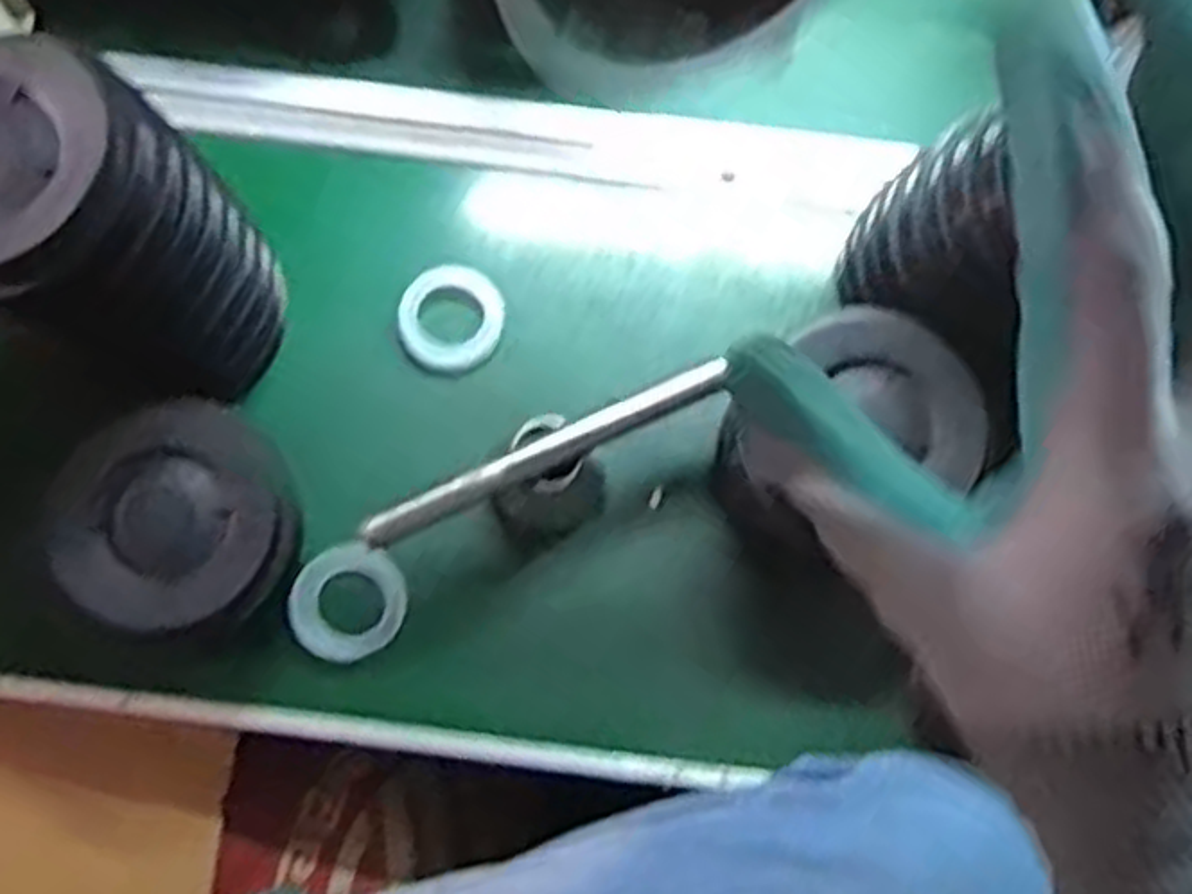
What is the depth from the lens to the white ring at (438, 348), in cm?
64.6
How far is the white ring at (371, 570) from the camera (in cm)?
60.2
